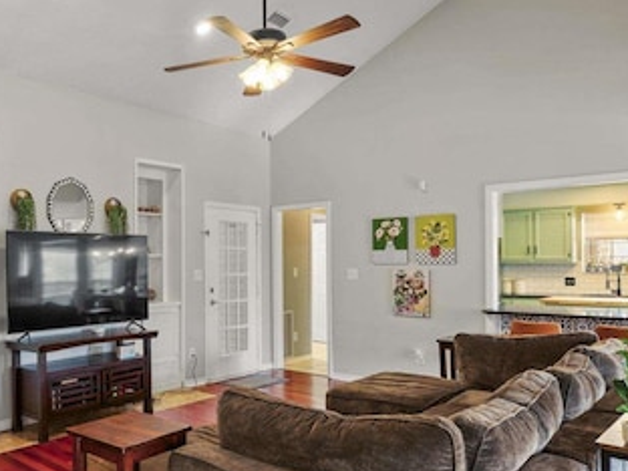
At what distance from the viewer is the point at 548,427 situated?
6.73 ft

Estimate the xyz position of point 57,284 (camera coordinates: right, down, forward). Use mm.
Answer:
(-2133, 410, 4461)

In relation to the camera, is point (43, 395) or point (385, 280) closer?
point (43, 395)

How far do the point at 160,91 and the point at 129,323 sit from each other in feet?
7.41

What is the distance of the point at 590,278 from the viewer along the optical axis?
8.23 m

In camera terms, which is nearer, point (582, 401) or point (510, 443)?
point (510, 443)

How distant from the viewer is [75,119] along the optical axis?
4.88 m

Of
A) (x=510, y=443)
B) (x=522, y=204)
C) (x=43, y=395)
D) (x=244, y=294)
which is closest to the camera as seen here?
(x=510, y=443)

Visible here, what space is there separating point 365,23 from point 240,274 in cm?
301

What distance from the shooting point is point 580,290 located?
26.9 ft

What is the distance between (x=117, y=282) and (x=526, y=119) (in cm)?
404

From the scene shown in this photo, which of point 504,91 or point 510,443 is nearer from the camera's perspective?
point 510,443

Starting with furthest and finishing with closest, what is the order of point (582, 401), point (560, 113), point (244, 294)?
point (244, 294), point (560, 113), point (582, 401)

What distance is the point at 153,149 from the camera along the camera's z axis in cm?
565

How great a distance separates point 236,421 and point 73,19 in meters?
3.56

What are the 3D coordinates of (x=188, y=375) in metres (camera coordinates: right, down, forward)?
(-1.37, 1.51, 6.02)

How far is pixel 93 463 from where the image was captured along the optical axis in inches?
90.9

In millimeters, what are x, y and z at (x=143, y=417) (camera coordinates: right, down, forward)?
(-666, 713, 2147)

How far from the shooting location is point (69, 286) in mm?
4554

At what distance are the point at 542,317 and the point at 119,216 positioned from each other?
12.7ft

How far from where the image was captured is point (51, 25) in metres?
4.08

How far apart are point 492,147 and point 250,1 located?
2.71 meters

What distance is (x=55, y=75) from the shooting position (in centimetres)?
461
